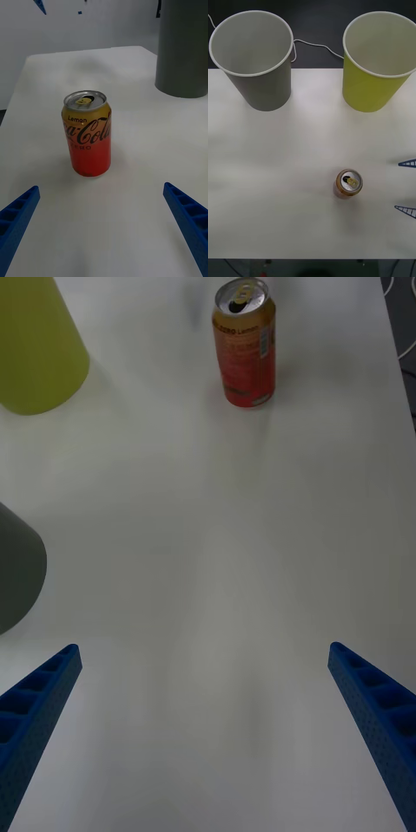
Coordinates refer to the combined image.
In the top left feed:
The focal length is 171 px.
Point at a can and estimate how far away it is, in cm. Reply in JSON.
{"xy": [87, 133], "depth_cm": 20.7}
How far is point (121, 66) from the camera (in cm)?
68.8
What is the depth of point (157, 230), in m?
0.204
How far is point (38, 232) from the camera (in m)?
0.202
